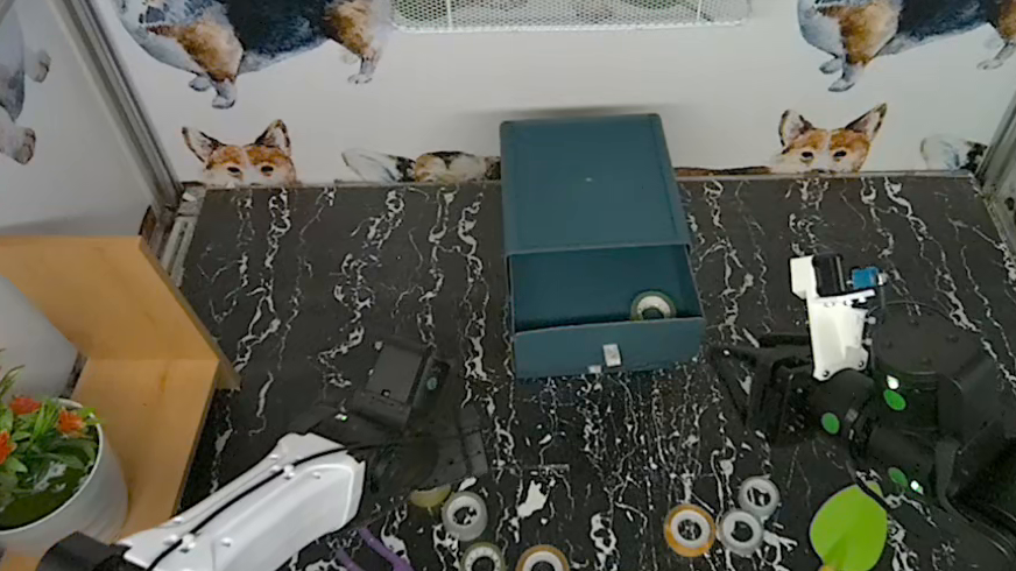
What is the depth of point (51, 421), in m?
0.757
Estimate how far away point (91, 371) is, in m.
0.977
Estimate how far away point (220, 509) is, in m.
0.524
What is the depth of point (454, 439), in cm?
81.8
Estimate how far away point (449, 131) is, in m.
1.215
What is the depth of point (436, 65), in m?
1.132
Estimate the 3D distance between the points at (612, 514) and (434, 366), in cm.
31.3
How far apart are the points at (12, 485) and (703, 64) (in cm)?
89.2
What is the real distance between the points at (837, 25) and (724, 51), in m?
0.143
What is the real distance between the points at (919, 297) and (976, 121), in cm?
28.5
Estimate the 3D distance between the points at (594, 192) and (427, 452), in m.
0.324
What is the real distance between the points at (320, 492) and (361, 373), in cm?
46.6
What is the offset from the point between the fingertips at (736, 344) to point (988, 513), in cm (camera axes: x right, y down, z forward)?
10.5, 8.0, -21.2
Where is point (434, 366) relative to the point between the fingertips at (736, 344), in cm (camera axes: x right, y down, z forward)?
-25.5, 1.9, 0.1
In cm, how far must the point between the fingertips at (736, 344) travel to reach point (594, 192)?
26.2
